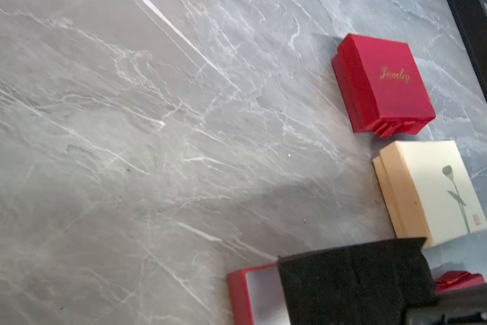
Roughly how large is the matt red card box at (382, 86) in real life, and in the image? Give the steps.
Physical span ≈ 9.3 cm
Edges: (366, 36), (398, 133)
Span in the image = sqrt((398 - 366)^2 + (133 - 36)^2) = 102 px
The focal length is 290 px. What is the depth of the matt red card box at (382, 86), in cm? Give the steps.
Depth = focal length * physical span / span in the image = 290 * 9.3 / 102 = 26.4 cm
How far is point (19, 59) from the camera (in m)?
0.175
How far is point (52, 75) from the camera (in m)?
0.180
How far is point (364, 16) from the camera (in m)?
0.357
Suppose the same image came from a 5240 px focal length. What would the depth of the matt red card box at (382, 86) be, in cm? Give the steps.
Depth = focal length * physical span / span in the image = 5240 * 9.3 / 102 = 477.8 cm
